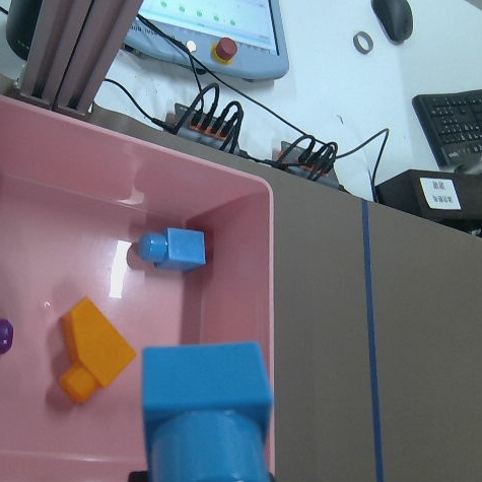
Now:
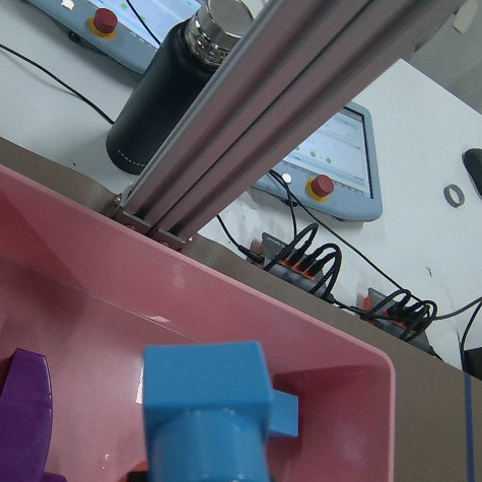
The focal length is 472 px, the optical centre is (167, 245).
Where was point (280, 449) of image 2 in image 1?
[197, 278]
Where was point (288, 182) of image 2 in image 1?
[193, 49]
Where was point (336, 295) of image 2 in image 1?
[250, 152]
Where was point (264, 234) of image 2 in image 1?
[176, 105]
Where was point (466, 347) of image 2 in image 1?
[376, 182]
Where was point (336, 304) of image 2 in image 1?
[248, 158]
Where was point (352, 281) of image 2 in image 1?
[267, 138]
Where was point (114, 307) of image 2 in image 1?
[30, 183]
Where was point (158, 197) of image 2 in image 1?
[46, 73]
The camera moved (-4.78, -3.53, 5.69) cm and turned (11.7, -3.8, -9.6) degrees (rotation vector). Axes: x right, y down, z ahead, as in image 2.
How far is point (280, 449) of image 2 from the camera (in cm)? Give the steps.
Same point in image 1: (197, 278)
Lens distortion: small
Without the rotation = (197, 278) rotated by (-11.7, 3.8, 9.6) degrees = (216, 385)
Parallax in x = 216 - 280 = -64 px
Pixels from centre = 216 - 167 = 49 px
Depth = (focal length × move right - pixels from centre × move ahead) / parallax = (472 × (-4.78) - 49 × 5.69) / (-64) = (-2256.16 - 278.81) / (-64) = -2534.97 / (-64) = 39.6 cm
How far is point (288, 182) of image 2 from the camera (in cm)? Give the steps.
Same point in image 1: (193, 49)
Lens distortion: small
Without the rotation = (193, 49) rotated by (-11.7, 3.8, 9.6) degrees = (245, 162)
Parallax in x = 245 - 288 = -43 px
Pixels from centre = 245 - 167 = 78 px
Depth = (focal length × move right - pixels from centre × move ahead) / parallax = (472 × (-4.78) - 78 × 5.69) / (-43) = (-2256.16 - 443.82) / (-43) = -2699.98 / (-43) = 62.8 cm
